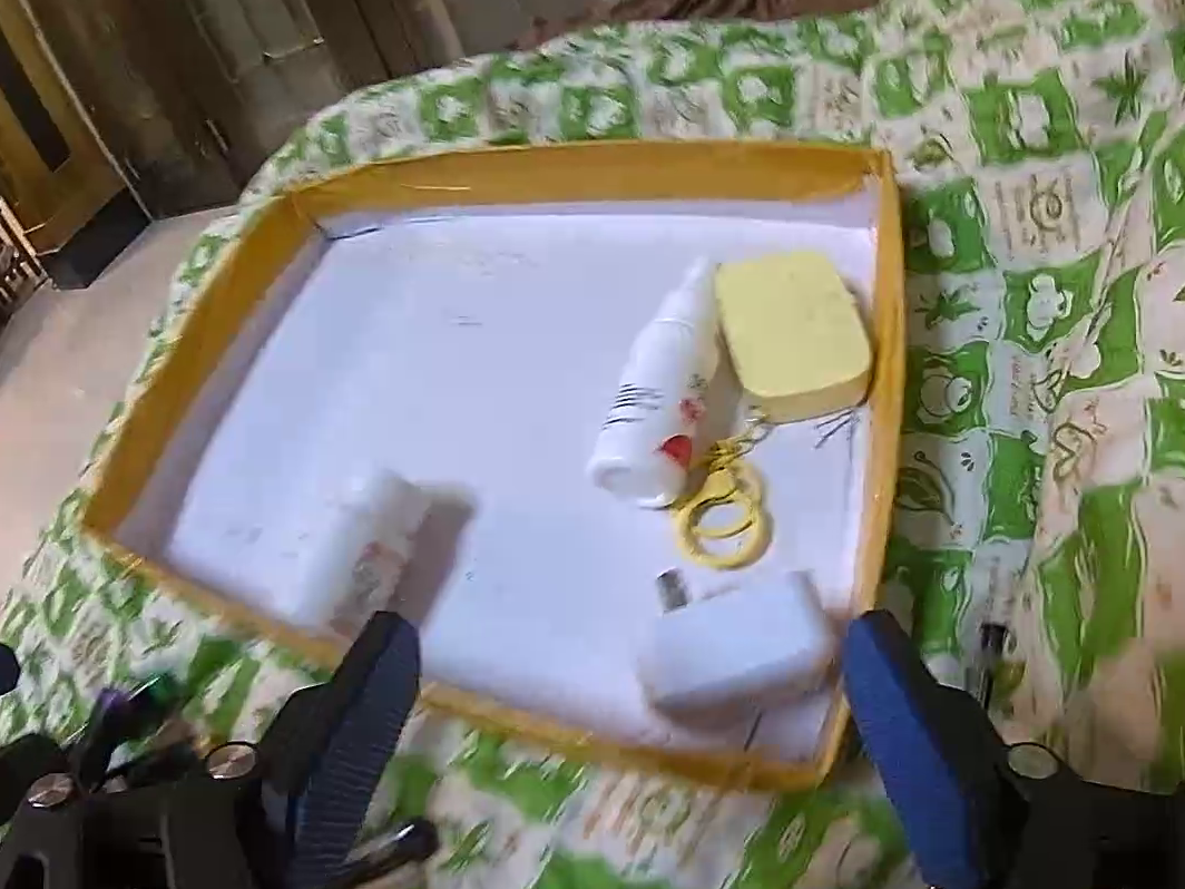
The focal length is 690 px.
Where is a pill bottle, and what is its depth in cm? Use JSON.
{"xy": [369, 549], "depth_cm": 20.7}
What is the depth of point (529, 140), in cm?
33.1
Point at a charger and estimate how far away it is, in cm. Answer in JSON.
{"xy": [731, 651], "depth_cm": 15.4}
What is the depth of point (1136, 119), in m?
0.176
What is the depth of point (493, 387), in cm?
26.8
